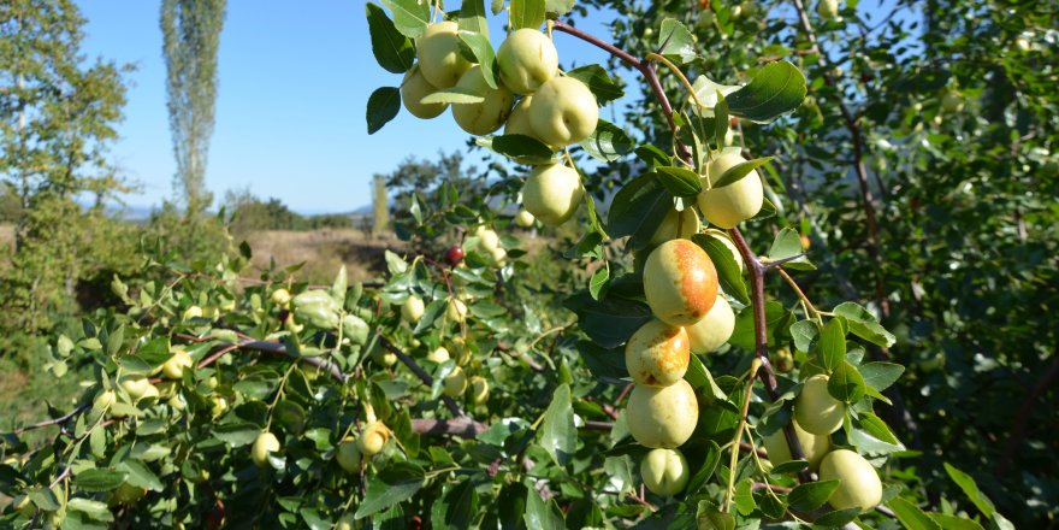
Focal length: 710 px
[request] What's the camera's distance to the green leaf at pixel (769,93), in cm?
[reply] 31.6 centimetres.
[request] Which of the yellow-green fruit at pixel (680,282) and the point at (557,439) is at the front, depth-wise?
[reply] The yellow-green fruit at pixel (680,282).
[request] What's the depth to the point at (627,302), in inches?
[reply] 13.5 inches.
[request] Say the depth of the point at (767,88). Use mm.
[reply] 316 millimetres.
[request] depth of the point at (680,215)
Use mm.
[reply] 323 millimetres.
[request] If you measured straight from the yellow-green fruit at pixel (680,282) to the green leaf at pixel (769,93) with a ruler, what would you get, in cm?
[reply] 10.1 centimetres.
